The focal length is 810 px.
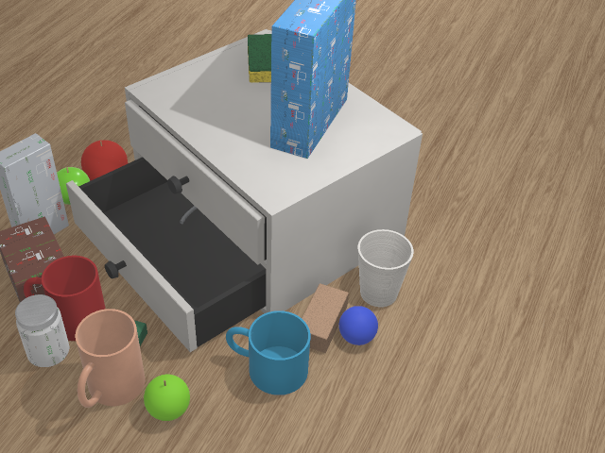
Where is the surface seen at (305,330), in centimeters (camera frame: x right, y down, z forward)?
(0.4, 14.4, 111.8)

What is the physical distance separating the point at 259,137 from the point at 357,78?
55.6 cm

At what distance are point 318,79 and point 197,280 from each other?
0.375 meters

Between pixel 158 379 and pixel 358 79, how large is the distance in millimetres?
851

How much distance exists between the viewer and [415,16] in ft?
6.138

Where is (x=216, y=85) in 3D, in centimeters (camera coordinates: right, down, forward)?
(-13.7, -22.3, 127.8)

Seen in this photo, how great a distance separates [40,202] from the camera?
4.170ft

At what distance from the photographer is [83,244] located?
1.318 metres

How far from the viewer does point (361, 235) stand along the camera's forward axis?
125.9cm

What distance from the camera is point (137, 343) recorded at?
106.6 cm

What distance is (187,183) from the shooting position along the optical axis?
3.968 ft

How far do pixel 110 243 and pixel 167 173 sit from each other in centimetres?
14.1

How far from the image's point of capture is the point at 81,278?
119.5 centimetres

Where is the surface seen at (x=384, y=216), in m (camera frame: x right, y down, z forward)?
(0.127, -0.015, 1.272)

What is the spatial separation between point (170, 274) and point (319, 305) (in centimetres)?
24.3

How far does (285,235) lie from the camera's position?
1118 millimetres

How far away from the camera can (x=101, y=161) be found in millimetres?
1371

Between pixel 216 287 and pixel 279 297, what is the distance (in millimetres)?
107
